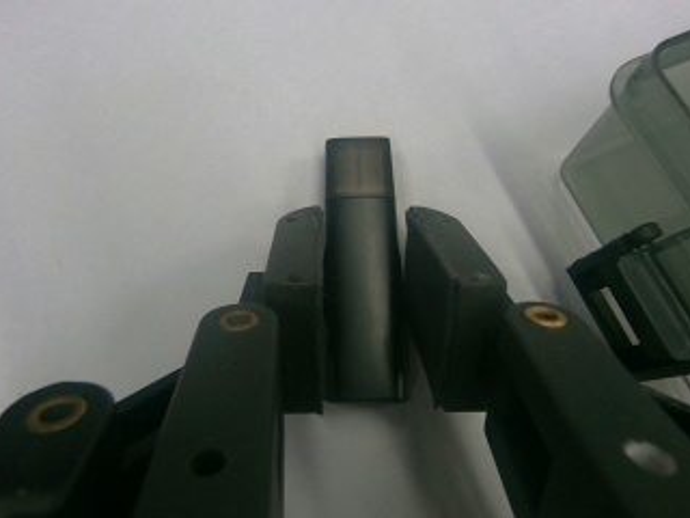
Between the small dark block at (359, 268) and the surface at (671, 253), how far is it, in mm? Between the surface at (671, 253) and the small dark block at (359, 268), the distance is 54 millimetres.
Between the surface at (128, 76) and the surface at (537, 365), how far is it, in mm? Between the surface at (537, 365) and the surface at (128, 76), the distance is 123 millimetres.
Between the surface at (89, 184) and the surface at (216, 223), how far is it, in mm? Between the surface at (216, 223) and the surface at (89, 184), the distance is 35 millimetres.
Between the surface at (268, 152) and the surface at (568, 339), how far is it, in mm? Between the surface at (568, 339) and the surface at (268, 152), the distance is 82 millimetres.
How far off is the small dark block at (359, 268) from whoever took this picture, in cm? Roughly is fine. The small dark block at (359, 268) is at a depth of 9 centimetres.
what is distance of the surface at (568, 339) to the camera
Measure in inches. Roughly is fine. From the lens, the surface at (568, 339) is about 3 inches away.
